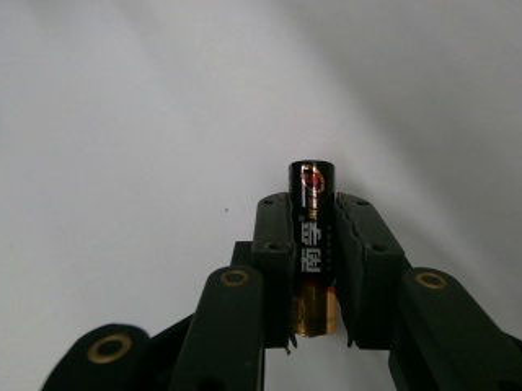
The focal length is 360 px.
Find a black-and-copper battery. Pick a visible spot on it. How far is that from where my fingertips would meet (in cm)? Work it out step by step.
Where the fingertips would meet: pixel (304, 222), depth ≈ 11.2 cm
Black-and-copper battery: pixel (312, 173), depth ≈ 9.4 cm
Forward = object depth − fingertip depth = 9.4 − 11.2 = -1.8 cm
Right of the fingertips ≈ 0.1 cm
Down from the fingertips ≈ -1.4 cm
Straight-line distance = √(forward² + right² + down²) = √((-1.8)² + 0.1² + (-1.4)²) = 2.3 cm
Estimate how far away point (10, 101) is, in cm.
16.5
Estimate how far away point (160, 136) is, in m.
0.142
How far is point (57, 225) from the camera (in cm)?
14.5
